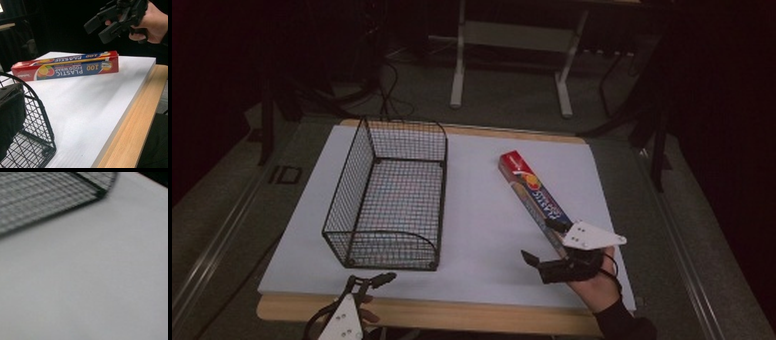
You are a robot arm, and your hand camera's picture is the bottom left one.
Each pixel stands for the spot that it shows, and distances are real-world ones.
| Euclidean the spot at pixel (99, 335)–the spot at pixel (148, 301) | 76 mm |
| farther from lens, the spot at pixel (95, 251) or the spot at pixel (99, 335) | the spot at pixel (95, 251) |
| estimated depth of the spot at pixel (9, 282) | 280 mm |
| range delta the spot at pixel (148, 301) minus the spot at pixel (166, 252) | -72 mm |
